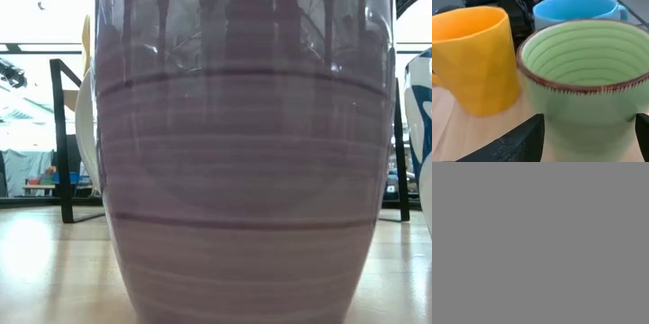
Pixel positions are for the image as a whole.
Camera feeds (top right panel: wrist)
- Quick one: the green mug at 590,91 nearer the lens than the spot at 449,98?
- yes
- Distance from the green mug at 590,91 to the spot at 616,49?
- roughly 7.1 centimetres
- For my depth test, please say which of the spot at 616,49 and the spot at 522,101 is the farther object.
- the spot at 522,101
- Say whether the spot at 458,55 sits closer to the lens than the spot at 470,135 does.
- yes
- Can you tell how far the spot at 488,151 is from the camera?
- roughly 6.7 centimetres
